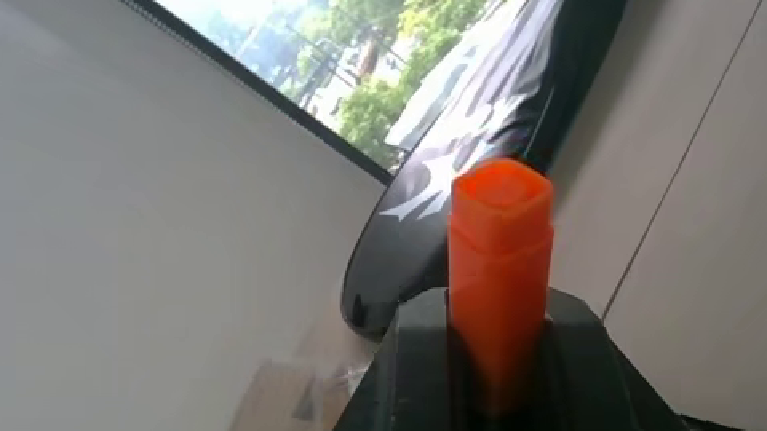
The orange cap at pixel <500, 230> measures 1 centimetre across.
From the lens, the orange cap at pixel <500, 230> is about 7 centimetres away.
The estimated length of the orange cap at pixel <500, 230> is 3 centimetres.
